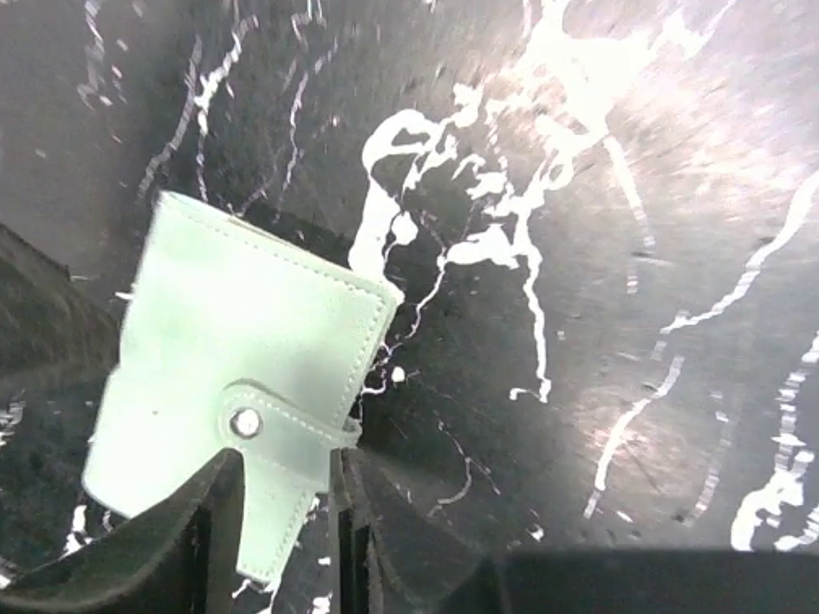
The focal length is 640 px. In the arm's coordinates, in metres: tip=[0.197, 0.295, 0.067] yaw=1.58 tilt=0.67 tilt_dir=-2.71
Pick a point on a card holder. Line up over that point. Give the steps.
Card holder: pixel (238, 374)
Spot straight below the gripper: (329, 411)
Offset right in the image ≈ -0.028 m
Offset up in the image ≈ 0.009 m
Image right, in the arm's axes = (cos(yaw), sin(yaw)) = (cos(1.58), sin(1.58)) = (-0.009, 1.000)
Image up, in the arm's axes = (-sin(yaw), cos(yaw)) = (-1.000, -0.009)
Move = offset right · image right + offset up · image up = -0.028 · (-0.009, 1.000) + 0.009 · (-1.000, -0.009) = (-0.009, -0.028) m
New position = tip + move = (0.197, 0.295) + (-0.009, -0.028) = (0.188, 0.267) m
Distance to move = √((-0.009)² + (-0.028)²) = 0.029 m
Lined up already (within 0.02 m)? 0.029 ≥ 0.02, so no
